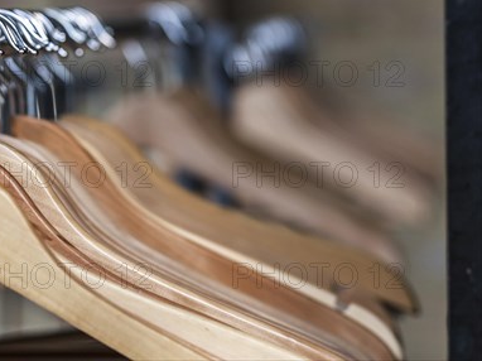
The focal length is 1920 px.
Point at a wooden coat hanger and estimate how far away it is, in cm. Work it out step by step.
Location: (240, 224)
Edges: (61, 123), (417, 309)
Size in the image = sqrt((417 - 61)^2 + (309 - 123)^2) = 402 px
Actual size ≈ 23.0 cm
Depth = focal length * actual size / size in the image = 1920 * 23.0 / 402 = 109.9 cm
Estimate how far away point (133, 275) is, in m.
0.88
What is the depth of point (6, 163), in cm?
90.0
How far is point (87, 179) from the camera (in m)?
1.00
